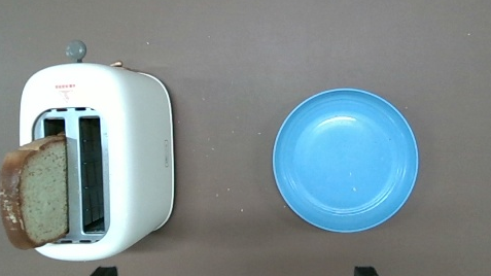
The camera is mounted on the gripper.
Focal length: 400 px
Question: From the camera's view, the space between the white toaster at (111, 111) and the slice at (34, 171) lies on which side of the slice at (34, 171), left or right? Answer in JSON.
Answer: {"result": "right"}

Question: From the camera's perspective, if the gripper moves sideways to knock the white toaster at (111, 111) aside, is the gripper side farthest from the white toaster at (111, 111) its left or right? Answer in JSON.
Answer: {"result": "right"}

